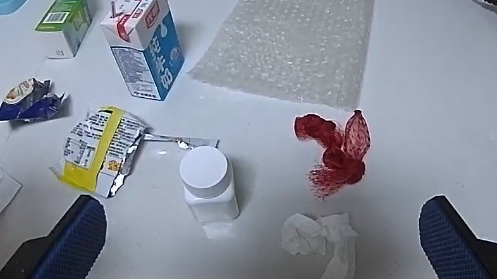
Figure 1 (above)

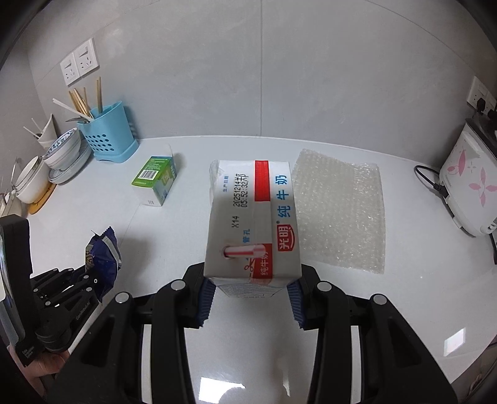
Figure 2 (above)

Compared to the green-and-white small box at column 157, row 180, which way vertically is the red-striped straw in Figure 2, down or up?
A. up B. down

B

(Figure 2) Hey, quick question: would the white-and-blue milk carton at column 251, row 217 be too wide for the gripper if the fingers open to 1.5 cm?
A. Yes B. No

A

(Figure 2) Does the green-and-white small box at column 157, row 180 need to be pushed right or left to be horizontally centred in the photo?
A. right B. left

A

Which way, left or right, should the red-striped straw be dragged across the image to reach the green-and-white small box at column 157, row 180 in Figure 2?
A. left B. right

A

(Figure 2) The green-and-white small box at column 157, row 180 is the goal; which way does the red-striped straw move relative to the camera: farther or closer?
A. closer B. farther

B

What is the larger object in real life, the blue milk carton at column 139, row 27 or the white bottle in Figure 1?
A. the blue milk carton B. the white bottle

A

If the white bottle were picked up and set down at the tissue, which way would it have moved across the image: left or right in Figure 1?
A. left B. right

B

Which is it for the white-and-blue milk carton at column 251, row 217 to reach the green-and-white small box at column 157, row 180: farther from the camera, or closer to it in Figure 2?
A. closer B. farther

B

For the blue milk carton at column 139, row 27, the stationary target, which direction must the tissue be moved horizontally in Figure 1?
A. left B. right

A

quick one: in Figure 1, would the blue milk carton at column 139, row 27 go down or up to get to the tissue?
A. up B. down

B

